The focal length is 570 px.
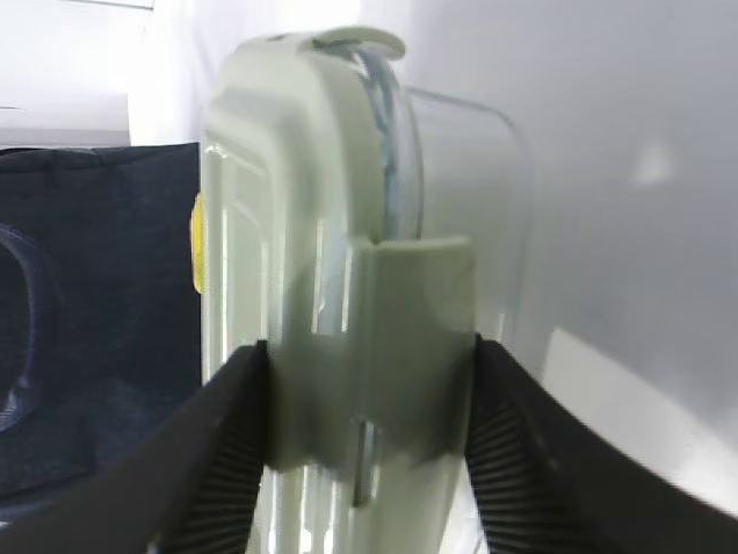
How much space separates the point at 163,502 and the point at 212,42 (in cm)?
38.6

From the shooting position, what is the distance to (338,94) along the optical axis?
9.1cm

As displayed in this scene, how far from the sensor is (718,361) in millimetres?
105

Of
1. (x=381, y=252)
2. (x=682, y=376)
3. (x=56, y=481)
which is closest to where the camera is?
(x=381, y=252)

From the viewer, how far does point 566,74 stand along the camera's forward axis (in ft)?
0.41

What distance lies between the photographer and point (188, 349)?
0.38 m

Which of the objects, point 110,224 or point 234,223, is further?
point 110,224

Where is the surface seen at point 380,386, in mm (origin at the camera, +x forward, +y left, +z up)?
(92, -2, -18)

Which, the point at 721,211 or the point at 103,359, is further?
the point at 103,359

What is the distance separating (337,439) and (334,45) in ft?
0.23

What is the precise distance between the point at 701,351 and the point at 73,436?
340mm

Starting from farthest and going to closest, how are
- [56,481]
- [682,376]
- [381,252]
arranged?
[56,481] → [682,376] → [381,252]

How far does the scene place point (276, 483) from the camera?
113 mm

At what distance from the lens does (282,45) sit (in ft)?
0.36

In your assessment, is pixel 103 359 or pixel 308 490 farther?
pixel 103 359

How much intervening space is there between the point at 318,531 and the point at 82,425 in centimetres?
28.7

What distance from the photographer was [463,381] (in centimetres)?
10.4

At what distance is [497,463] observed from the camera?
0.310 feet

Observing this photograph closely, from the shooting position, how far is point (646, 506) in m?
0.06

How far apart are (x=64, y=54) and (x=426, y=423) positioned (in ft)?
2.63

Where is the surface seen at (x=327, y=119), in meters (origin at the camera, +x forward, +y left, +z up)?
(0.090, 0.007, 0.025)

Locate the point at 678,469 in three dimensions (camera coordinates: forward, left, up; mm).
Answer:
(115, -61, -38)

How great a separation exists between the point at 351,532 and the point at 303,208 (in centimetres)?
5.6
